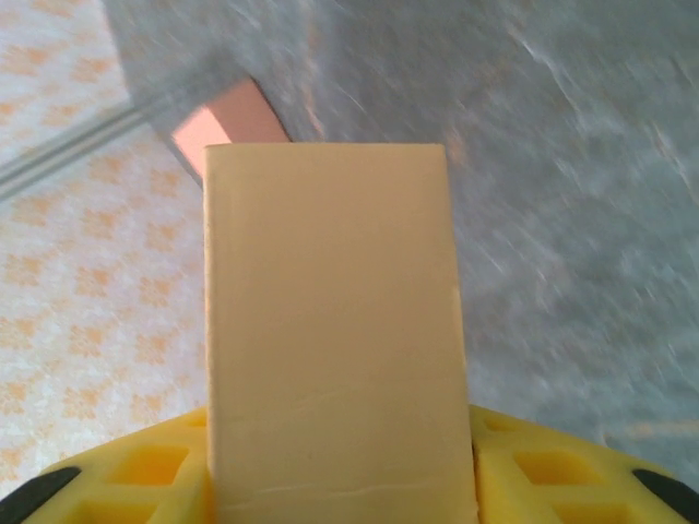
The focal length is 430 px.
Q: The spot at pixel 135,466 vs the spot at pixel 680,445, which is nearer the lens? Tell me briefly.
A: The spot at pixel 135,466, it seems.
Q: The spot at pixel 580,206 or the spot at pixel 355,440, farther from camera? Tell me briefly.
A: Probably the spot at pixel 580,206.
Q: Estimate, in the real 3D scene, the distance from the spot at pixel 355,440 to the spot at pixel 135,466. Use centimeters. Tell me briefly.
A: They're about 3.5 centimeters apart.
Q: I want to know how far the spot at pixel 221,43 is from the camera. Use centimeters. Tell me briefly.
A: Somewhere near 30.4 centimeters.
